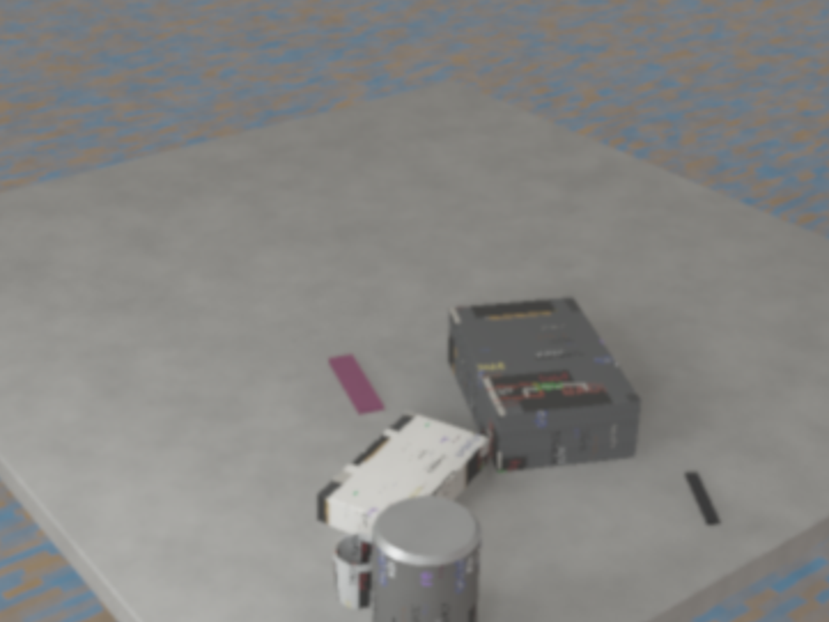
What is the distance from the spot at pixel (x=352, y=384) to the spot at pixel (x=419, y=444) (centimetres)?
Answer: 14.6
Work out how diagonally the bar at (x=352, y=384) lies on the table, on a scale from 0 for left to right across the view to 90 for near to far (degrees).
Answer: 70
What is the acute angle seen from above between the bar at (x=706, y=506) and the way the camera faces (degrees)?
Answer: 5
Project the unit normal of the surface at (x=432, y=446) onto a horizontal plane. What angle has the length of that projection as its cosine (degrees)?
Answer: 90
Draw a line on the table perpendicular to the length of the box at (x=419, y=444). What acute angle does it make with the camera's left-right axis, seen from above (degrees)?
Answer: 30
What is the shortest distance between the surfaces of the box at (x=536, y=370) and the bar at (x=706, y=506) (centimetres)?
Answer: 4.6
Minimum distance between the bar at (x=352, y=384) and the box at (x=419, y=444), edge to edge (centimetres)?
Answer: 4.8
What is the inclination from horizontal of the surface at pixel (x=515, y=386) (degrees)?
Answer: 0
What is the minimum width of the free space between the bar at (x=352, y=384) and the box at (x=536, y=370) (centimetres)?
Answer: 7.7
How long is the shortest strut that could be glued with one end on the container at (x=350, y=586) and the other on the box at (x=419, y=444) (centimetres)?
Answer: 3.9
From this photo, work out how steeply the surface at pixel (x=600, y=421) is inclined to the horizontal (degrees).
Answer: 90
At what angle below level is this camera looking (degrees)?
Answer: 29
